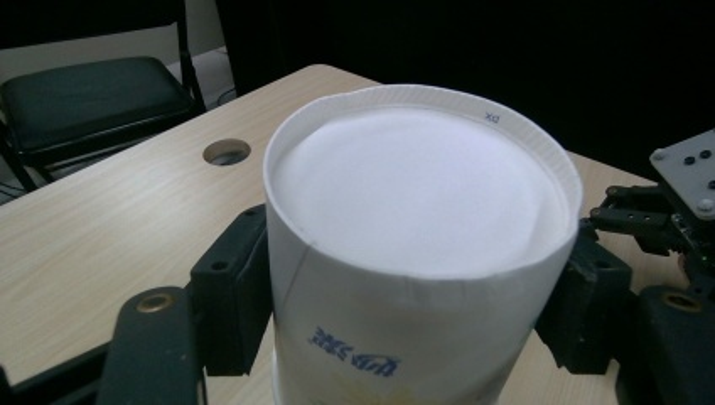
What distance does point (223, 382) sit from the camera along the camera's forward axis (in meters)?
0.22

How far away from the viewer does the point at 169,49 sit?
1.51 metres

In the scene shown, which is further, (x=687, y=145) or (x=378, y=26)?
(x=378, y=26)

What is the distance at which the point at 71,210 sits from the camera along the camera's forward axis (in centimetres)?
31.7

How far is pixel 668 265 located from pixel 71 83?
1.26 meters

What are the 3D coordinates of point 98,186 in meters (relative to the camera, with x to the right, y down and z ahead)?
(-0.242, -0.014, 0.341)

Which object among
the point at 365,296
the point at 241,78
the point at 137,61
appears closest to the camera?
the point at 365,296

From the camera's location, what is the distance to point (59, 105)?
34.51 inches

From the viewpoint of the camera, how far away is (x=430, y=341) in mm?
61

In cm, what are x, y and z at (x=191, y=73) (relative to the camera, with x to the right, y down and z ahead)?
(-44.2, -34.5, 97.4)

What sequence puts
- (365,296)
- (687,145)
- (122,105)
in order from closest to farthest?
(365,296), (687,145), (122,105)

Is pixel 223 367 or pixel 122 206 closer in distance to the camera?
pixel 223 367

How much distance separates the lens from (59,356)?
22.5 cm

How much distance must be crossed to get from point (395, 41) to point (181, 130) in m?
0.69

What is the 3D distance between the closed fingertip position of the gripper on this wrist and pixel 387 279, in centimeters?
5.9

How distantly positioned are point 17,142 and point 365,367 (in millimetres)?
1036

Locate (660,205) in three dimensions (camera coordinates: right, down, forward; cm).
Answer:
(21.3, 0.2, 25.3)

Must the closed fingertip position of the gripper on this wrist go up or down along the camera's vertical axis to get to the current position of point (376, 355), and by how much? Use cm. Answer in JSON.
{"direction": "down", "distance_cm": 2.0}

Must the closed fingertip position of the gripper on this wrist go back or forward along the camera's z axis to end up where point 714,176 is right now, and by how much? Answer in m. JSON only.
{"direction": "forward", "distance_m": 0.075}

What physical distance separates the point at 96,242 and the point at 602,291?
341 mm

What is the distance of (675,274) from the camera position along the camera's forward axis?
299mm

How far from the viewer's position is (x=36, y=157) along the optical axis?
30.77 inches

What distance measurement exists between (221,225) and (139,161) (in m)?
0.14

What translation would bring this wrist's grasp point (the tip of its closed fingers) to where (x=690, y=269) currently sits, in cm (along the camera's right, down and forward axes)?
(19.6, 3.5, 11.1)

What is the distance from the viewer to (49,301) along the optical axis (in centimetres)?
25.3

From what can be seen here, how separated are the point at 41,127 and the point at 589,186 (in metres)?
1.05

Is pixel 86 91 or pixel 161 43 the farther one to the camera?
pixel 161 43
